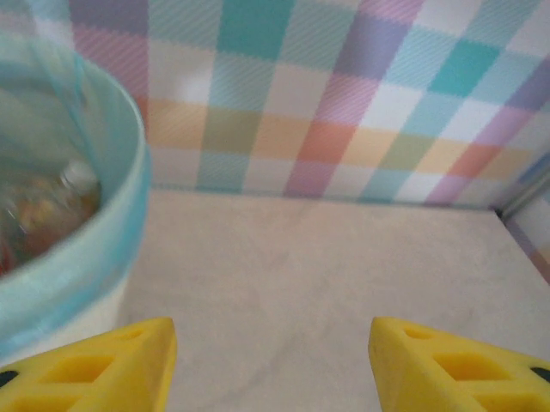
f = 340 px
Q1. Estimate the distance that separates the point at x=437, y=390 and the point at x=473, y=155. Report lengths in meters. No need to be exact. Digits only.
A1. 0.77

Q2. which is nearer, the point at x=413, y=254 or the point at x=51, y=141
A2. point at x=51, y=141

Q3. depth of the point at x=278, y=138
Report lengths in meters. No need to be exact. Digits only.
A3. 0.59

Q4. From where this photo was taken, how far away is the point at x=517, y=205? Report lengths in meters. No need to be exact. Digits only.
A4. 0.83

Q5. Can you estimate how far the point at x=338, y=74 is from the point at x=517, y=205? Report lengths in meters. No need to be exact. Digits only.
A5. 0.63

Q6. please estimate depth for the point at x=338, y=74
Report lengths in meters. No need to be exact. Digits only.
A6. 0.51

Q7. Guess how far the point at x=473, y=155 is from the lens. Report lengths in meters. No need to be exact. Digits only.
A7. 0.70

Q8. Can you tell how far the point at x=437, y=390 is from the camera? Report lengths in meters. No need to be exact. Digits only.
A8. 0.06

